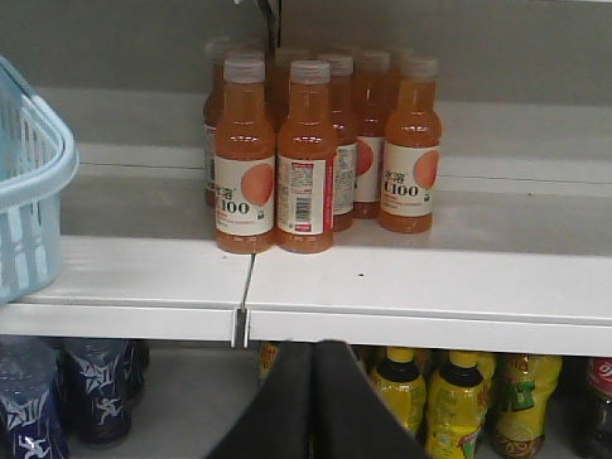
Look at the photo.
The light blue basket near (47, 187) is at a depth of 507 millimeters.
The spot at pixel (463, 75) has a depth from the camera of 817 millimeters.
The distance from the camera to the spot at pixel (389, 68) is 722 millimeters.
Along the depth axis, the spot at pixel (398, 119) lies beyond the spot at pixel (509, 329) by 130 millimeters.
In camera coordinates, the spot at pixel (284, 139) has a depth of 633 millimeters.
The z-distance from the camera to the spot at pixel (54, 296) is 567 millimeters.
